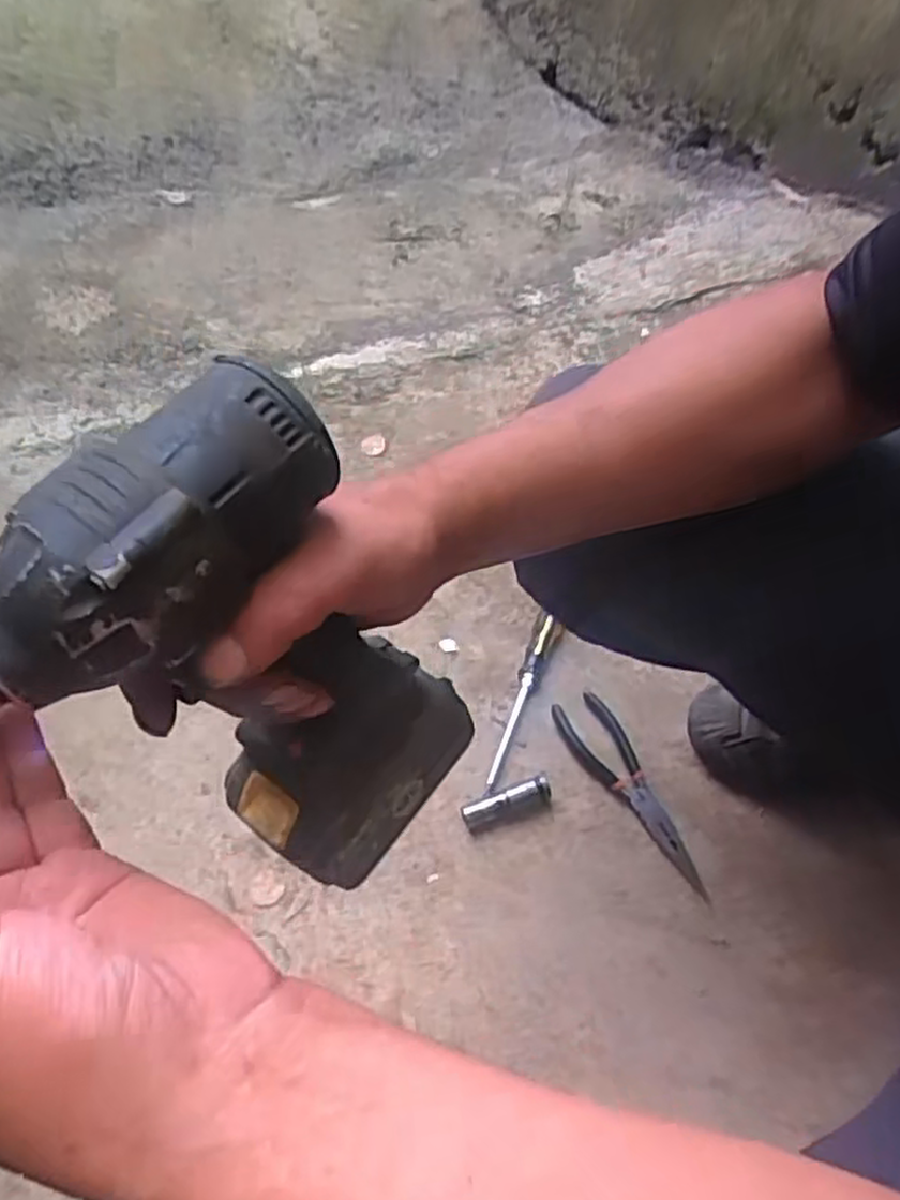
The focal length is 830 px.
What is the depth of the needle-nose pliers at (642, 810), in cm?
72.6
